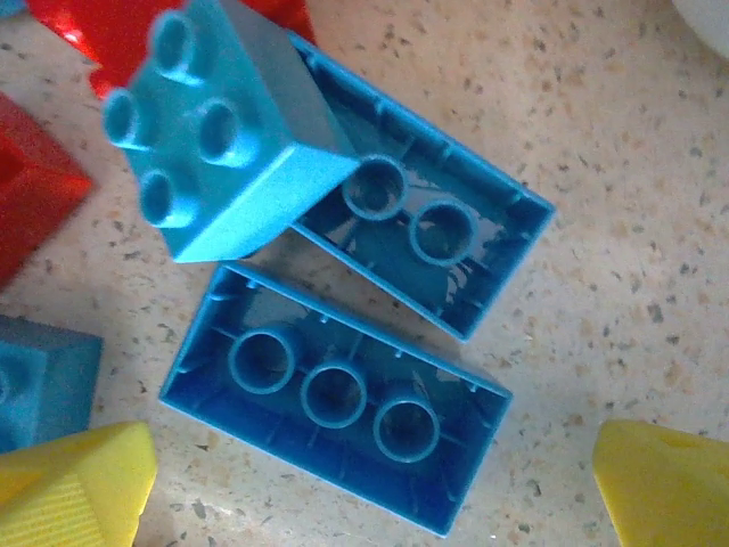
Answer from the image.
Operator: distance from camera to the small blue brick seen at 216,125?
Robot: 0.066 meters, roughly.
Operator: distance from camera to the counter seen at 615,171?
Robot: 0.107 meters, roughly.
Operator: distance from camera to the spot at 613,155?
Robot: 0.107 meters, roughly.
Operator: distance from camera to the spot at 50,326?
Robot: 0.112 meters, roughly.
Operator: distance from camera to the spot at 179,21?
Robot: 0.065 meters, roughly.
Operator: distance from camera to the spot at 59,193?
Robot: 0.102 meters, roughly.
